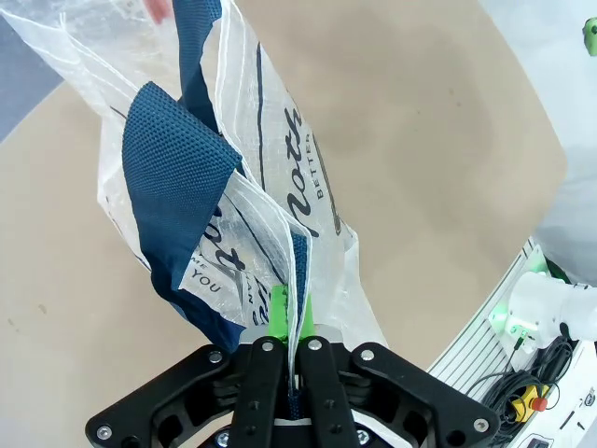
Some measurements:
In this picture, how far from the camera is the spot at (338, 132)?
About 392 millimeters.
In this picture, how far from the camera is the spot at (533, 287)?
About 612 millimeters.
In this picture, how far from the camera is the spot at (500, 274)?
About 468 millimeters.
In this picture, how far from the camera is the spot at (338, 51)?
About 390 millimeters.
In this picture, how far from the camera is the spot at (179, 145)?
About 90 millimeters.
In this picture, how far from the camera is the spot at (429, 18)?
About 426 millimeters.
